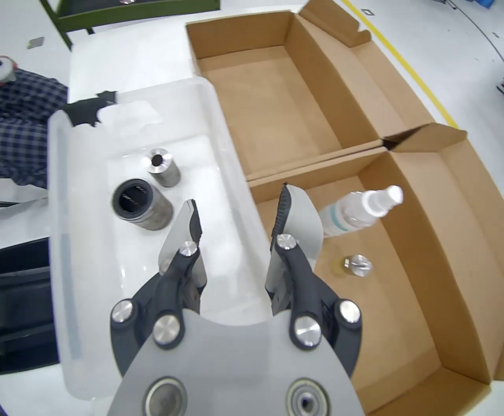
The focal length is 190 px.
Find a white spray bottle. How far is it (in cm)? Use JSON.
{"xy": [359, 211], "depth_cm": 17.5}
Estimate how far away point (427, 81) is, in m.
1.34
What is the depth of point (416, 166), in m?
0.26
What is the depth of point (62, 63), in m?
1.15
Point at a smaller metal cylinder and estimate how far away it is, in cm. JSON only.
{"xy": [162, 166], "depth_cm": 24.5}
